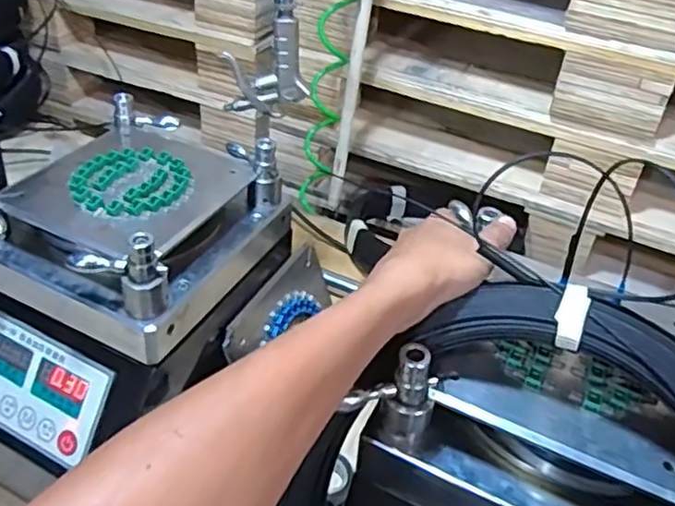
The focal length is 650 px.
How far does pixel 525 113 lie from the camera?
922mm

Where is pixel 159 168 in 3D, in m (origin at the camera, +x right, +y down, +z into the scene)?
(-0.168, -0.082, 0.609)

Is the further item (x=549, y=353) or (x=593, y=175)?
(x=593, y=175)

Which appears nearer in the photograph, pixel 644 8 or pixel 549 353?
pixel 549 353

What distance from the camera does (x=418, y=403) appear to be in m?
0.432

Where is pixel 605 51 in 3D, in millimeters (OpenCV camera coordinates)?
(345, -262, 811)

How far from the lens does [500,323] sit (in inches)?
16.81

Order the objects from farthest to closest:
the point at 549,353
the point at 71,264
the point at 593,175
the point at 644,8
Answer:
the point at 593,175
the point at 644,8
the point at 71,264
the point at 549,353

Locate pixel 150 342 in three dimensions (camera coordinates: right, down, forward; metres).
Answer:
(-0.143, 0.064, 0.513)

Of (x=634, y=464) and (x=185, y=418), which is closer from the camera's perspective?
(x=185, y=418)

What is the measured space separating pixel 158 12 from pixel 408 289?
982 millimetres

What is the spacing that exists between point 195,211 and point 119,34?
953 mm

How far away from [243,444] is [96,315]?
0.911 feet

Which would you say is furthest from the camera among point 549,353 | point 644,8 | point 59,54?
point 59,54

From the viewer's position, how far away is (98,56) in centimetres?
124.3

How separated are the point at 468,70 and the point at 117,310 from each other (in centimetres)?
67.8

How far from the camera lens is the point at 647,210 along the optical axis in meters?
0.978

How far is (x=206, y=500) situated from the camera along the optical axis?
0.875ft

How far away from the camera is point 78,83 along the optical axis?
1.362 meters

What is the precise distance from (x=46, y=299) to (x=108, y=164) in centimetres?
13.9

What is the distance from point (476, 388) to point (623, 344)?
9.4cm

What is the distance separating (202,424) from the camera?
0.280 metres

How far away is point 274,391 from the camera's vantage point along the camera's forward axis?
0.306 meters
